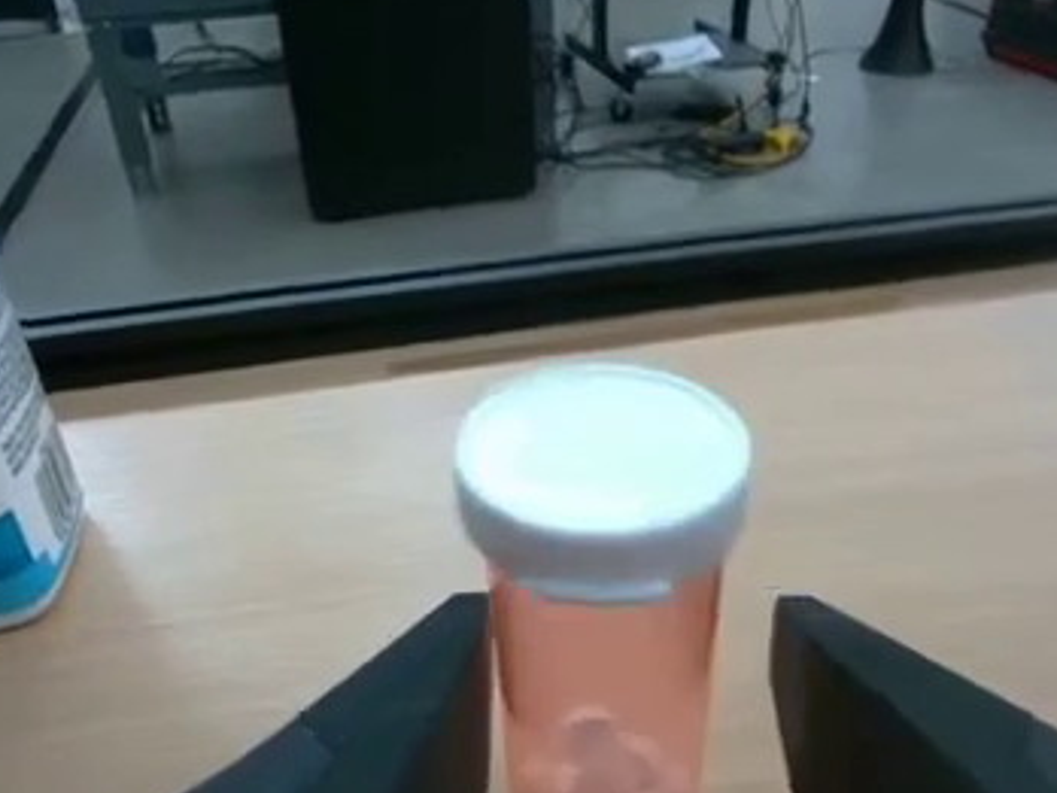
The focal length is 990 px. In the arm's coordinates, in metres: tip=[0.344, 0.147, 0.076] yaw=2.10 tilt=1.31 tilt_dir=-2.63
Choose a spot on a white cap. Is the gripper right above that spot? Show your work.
White cap: at (605, 475)
Going straight down, the gripper lands at: (637, 636)
Offset right in the image ≈ -0.007 m
Offset up in the image ≈ -0.014 m (measured parallel to the ground, though from here the point appears above the landing spot)
Image right, in the arm's axes = (cos(yaw), sin(yaw)) = (cos(2.10), sin(2.10)) = (-0.505, 0.863)
Image up, in the arm's axes = (-sin(yaw), cos(yaw)) = (-0.863, -0.505)
Move = offset right × image right + offset up × image up = -0.007 × (-0.505, 0.863) + (-0.014) × (-0.863, -0.505) = (0.016, 0.001) m
Target = tip + move = (0.344, 0.147) + (0.016, 0.001) = (0.360, 0.148) m
Length of the move = √(0.016² + 0.001²) = 0.016 m
Lined up (within 0.02 m)? 0.016 < 0.02, so yes
